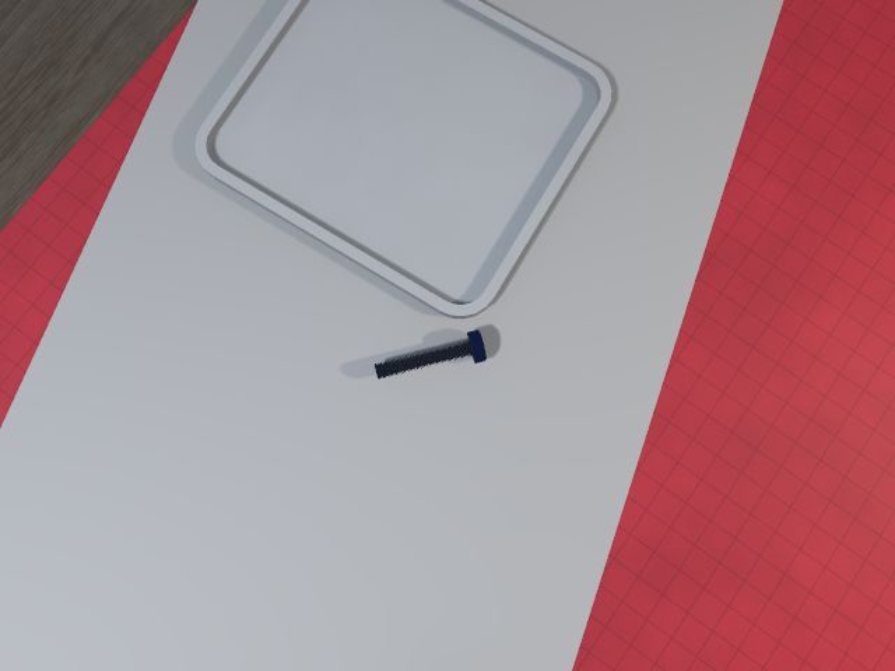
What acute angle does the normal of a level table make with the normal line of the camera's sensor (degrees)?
8
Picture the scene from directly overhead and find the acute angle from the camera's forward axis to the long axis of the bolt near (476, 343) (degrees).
76
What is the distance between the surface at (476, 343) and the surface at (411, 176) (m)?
0.113
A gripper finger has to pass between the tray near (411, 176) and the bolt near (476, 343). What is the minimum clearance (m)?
0.010
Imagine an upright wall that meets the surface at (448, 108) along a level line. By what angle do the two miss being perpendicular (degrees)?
0
